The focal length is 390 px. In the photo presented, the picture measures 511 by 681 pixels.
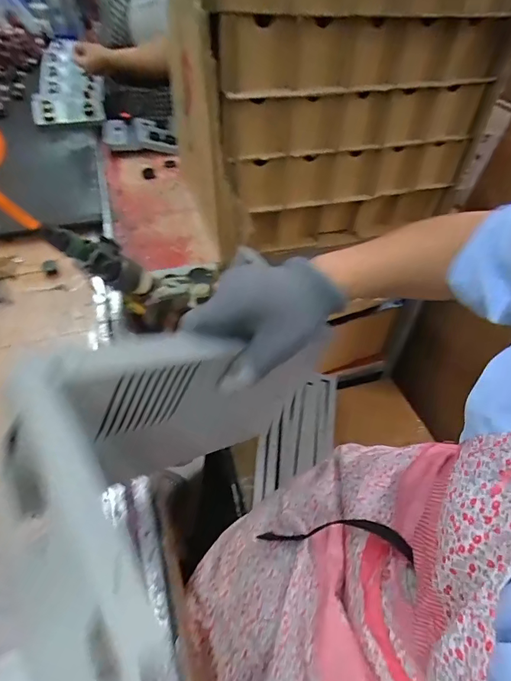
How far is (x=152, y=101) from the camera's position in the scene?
36.87 inches

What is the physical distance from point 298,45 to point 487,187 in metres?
0.597

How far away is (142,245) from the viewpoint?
2.161 feet

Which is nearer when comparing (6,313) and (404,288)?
(404,288)

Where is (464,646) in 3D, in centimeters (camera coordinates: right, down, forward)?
(9.6, 14.0, 18.0)

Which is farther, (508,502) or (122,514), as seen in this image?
(122,514)

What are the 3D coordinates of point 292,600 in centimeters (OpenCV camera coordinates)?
(3.5, 24.9, 37.8)

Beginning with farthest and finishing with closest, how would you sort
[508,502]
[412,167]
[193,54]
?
1. [412,167]
2. [193,54]
3. [508,502]

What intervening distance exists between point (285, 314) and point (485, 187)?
2.520 ft

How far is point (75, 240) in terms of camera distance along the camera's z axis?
17.04 inches

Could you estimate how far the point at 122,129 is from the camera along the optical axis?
86.9 cm

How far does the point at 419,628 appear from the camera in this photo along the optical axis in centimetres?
31.9

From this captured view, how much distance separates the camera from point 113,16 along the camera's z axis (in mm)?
870

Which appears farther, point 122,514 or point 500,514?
point 122,514

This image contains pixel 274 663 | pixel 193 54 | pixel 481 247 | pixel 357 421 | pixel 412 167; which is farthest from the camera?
pixel 357 421

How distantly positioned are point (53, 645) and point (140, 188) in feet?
2.364

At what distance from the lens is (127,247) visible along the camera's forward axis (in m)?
0.643

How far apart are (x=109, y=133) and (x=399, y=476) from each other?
887mm

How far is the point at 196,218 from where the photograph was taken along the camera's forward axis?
68.6cm

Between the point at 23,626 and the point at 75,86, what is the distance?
43.40 inches

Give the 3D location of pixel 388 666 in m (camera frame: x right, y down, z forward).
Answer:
(0.111, 0.271, 0.329)

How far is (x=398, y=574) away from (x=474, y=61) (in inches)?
27.03

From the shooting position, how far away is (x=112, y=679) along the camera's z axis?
287mm
